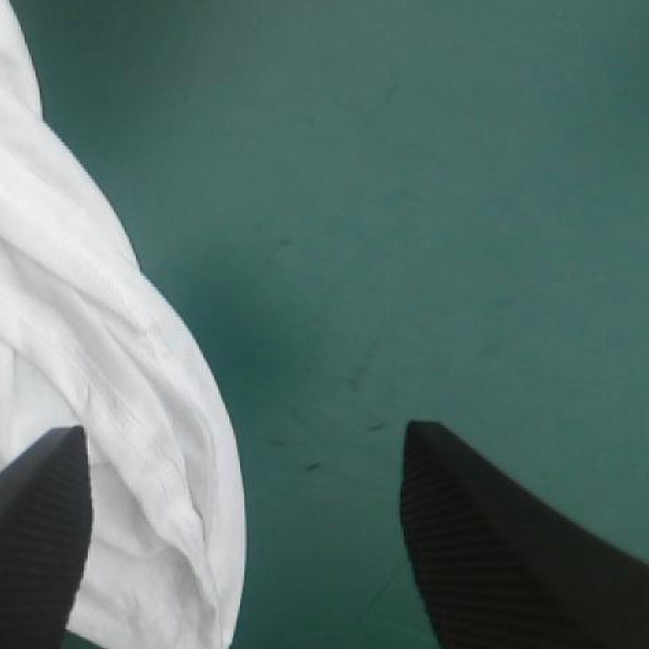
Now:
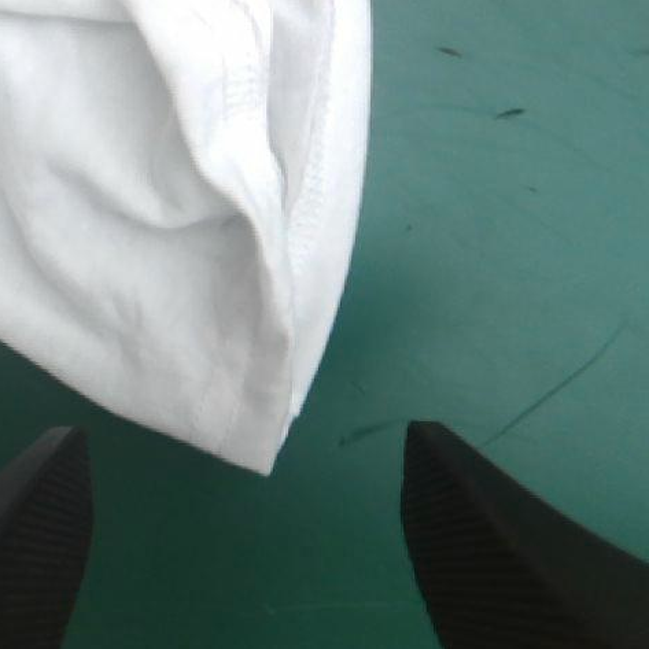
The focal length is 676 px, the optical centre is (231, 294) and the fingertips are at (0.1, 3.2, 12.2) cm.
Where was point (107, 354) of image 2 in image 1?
[122, 627]
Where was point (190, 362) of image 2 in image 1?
[167, 625]
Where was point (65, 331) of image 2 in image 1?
[97, 617]
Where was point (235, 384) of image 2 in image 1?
[193, 635]
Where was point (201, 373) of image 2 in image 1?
[174, 631]
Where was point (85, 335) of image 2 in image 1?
[109, 618]
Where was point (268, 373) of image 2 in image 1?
[209, 626]
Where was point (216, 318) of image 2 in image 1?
[178, 598]
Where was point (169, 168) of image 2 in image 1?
[142, 525]
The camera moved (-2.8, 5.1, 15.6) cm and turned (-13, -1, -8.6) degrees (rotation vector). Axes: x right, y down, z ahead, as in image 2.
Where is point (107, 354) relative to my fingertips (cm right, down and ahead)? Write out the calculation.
Same point in image 1: (122, 627)
Lens distortion: small
Corrected for the turn = (122, 627) rotated by (13, 1, 8.6) degrees = (108, 436)
Shift in y = 436 − 354 = 82 px
Pixels from centre = 436 − 294 = 142 px
Depth = (focal length × move down − pixels from centre × move ahead) / shift = (676 × 5.1 − 142 × 15.6) / 82 = (3447.6 − 2215.2) / 82 = 1232.4 / 82 = 15.0 cm
Right of the camera = (x − centre x) × depth / focal length = (107 − 231) × 15.0 / 676 = -2.8 cm
Down from the camera = (y − centre y) × depth / focal length = (354 − 294) × 15.0 / 676 = 1.3 cm
From the fingertips = (right, down, depth) − fingertips = (-2.8, 1.3, 15.0) − (0.1, 3.2, 12.2) = (-2.9, -1.9, 2.8) cm
Between the fingers? no
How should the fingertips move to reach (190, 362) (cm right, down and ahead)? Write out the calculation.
Same point in image 1: (167, 625)
Lens distortion: small
Corrected for the turn = (167, 625) rotated by (13, 1, 8.6) degrees = (149, 440)
Shift in y = 440 − 362 = 78 px
Pixels from centre = 440 − 294 = 146 px
Depth = (focal length × move down − pixels from centre × move ahead) / shift = (676 × 5.1 − 146 × 15.6) / 78 = (3447.6 − 2277.6) / 78 = 1170 / 78 = 15.0 cm
Right of the camera = (x − centre x) × depth / focal length = (190 − 231) × 15.0 / 676 = -0.9 cm
Down from the camera = (y − centre y) × depth / focal length = (362 − 294) × 15.0 / 676 = 1.5 cm
From the fingertips = (right, down, depth) − fingertips = (-0.9, 1.5, 15.0) − (0.1, 3.2, 12.2) = (-1.0, -1.7, 2.8) cm
Between the fingers? no
